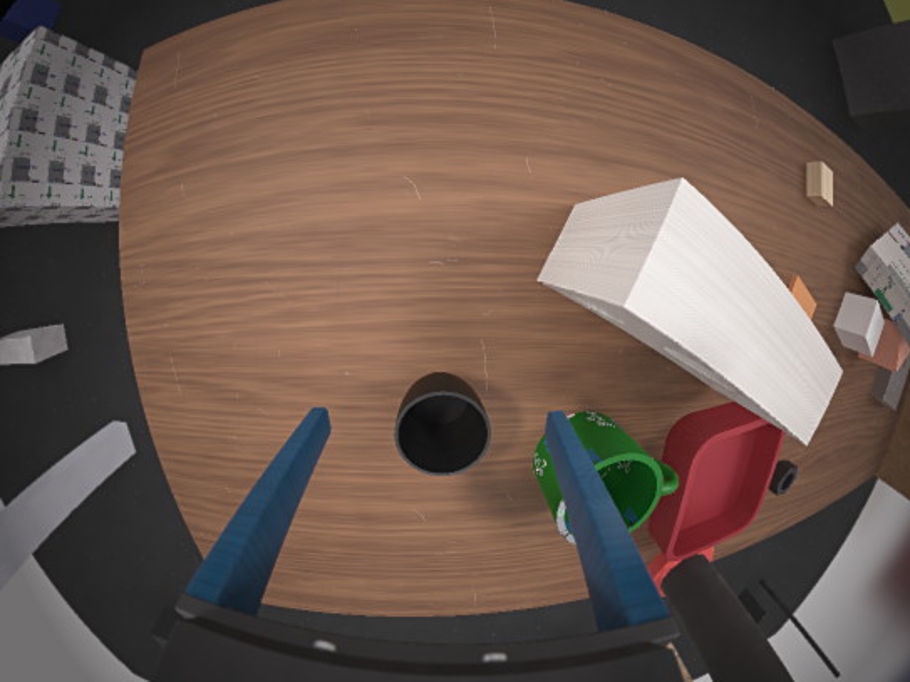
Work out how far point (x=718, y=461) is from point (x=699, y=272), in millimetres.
approximately 258 millimeters
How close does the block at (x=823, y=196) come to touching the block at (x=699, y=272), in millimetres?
approximately 173 millimeters
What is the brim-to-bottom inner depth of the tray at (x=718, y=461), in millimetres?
approximately 33 millimeters
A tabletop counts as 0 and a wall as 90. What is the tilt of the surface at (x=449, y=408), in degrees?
approximately 0°
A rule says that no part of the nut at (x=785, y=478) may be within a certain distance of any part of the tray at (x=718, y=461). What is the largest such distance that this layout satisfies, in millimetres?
approximately 55 millimeters
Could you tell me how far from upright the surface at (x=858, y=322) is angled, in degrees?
approximately 1°
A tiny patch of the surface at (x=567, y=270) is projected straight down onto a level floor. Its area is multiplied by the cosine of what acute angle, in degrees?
approximately 90°
